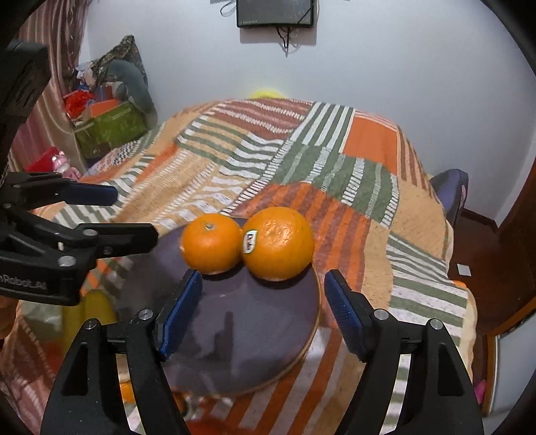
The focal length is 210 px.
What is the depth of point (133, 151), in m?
0.445
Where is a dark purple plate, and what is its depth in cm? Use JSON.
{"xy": [241, 328], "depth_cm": 16.1}
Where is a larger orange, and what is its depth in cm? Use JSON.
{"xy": [277, 243], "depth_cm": 16.6}
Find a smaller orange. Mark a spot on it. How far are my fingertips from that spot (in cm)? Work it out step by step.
Where the fingertips would meet: pixel (263, 279), depth ~ 12.9 cm
Smaller orange: pixel (211, 248), depth ~ 18.2 cm
Forward = object depth - fingertip depth = 18.2 - 12.9 = 5.3 cm
Right of the fingertips ~ -4.6 cm
Down from the fingertips ~ -1.2 cm
Distance = sqrt(forward**2 + right**2 + down**2) = sqrt(5.3**2 + (-4.6)**2 + (-1.2)**2) = 7.1 cm
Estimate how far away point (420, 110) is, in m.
0.774
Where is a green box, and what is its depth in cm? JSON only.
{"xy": [111, 128], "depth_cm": 100.9}
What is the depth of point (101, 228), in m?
0.081
